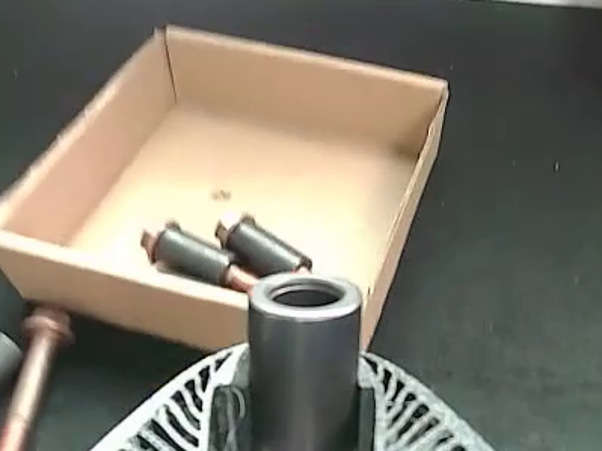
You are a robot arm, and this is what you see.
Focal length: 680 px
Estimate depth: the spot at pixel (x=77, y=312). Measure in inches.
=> Approx. 12 inches.
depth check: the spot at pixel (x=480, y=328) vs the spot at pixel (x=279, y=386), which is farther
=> The spot at pixel (x=480, y=328).
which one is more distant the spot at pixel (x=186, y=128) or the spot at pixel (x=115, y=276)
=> The spot at pixel (x=186, y=128).
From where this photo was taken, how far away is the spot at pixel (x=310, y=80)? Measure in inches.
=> Approx. 14 inches.
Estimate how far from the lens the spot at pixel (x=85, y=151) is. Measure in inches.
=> Approx. 13 inches.
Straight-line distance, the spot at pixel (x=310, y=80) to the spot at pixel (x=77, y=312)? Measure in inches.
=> Approx. 6 inches.
